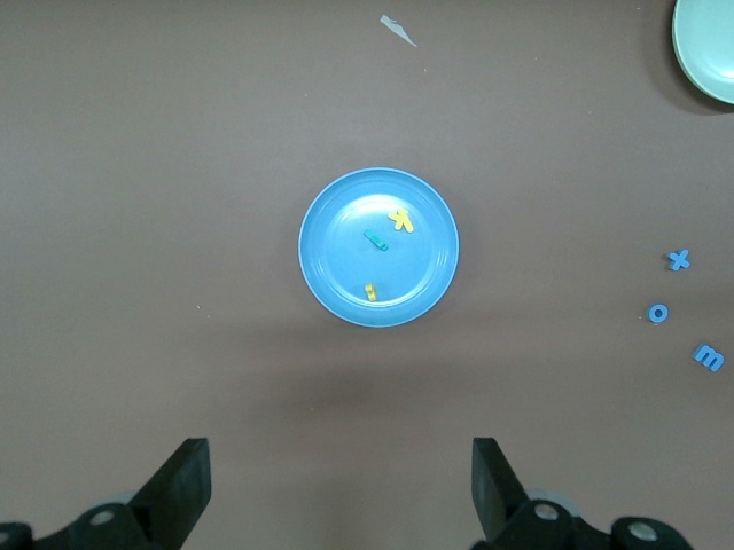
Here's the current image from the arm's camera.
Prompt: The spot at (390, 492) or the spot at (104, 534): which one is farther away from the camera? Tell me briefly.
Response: the spot at (390, 492)

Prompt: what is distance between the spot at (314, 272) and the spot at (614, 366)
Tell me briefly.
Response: 42.1 cm or so.

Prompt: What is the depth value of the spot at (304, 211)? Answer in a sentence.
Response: Its depth is about 56.5 cm.

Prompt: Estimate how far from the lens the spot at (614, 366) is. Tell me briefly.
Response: Roughly 59.7 cm.

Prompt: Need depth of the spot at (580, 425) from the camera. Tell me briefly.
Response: 60.7 cm.

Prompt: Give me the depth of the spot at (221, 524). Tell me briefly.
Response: Maybe 61.7 cm.

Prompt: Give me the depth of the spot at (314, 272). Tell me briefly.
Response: 55.9 cm or so.

